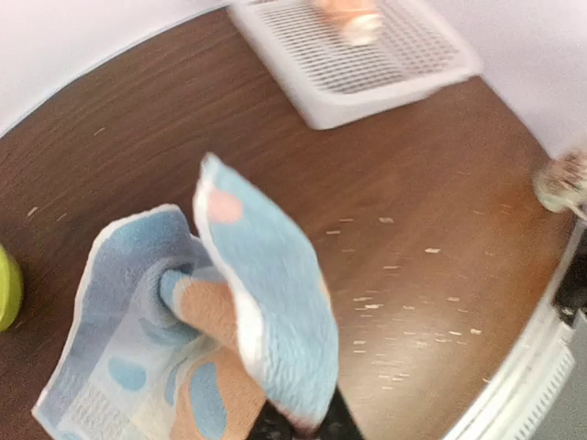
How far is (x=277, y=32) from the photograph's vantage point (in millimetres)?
428

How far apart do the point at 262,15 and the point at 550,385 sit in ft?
2.46

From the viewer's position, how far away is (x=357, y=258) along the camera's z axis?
1.108ft

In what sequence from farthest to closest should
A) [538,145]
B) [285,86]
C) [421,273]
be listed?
[538,145]
[285,86]
[421,273]

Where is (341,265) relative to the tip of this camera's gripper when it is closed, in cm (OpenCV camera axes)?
(4.3, -1.3, 24.0)

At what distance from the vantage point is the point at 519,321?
34.3 cm

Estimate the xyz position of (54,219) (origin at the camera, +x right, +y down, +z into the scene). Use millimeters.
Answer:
(-304, -12, 297)

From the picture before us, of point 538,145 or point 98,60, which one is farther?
point 538,145

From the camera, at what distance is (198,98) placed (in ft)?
1.23

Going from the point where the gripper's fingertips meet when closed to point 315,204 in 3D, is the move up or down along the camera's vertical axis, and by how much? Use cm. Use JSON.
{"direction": "up", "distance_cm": 8.0}

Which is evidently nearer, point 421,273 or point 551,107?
point 421,273

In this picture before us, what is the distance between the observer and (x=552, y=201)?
37.9cm

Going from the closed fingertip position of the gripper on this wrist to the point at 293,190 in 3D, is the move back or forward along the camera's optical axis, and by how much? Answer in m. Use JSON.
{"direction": "forward", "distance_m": 0.259}

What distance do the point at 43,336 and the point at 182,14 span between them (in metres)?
0.54

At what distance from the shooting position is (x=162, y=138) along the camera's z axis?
13.74 inches

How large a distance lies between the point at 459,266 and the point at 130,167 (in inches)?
16.74

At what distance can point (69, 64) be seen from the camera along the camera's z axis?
0.35 meters

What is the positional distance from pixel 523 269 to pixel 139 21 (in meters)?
0.72

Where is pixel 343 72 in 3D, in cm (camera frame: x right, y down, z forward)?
(6.2, -23.1, 41.5)

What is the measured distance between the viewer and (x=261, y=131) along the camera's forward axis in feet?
1.22

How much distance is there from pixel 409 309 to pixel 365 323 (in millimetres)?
56

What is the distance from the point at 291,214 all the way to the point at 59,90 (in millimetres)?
428

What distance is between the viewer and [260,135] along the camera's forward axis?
1.211ft

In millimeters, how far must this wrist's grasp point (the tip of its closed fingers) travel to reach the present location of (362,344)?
236

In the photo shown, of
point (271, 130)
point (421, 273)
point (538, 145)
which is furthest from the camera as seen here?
point (538, 145)

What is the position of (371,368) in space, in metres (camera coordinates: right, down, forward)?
(0.075, 0.149, 0.302)

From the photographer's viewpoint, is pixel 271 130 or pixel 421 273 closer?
pixel 421 273
